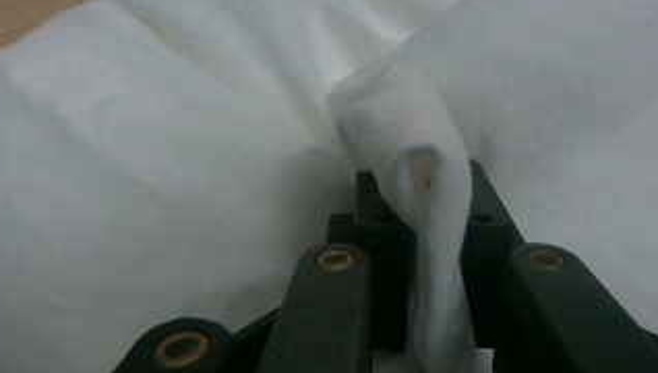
The distance between the camera and the surface at <168, 102> comes out to 5.2 inches.
Of the white garment @ <421, 164> and the surface at <278, 85>, the one in front from the camera's view is the white garment @ <421, 164>.
The surface at <323, 123> is at a depth of 5.1 inches.
The depth of the surface at <458, 85> is 4.9 inches.
Measured from the camera, the closer of the surface at <19, 369> and the surface at <501, 3> is the surface at <19, 369>.
The straight-line distance between the surface at <278, 85> and the white garment @ <421, 164> is 2.5 inches.
Along the camera's viewing axis, the surface at <298, 289> is 2.6 inches out.
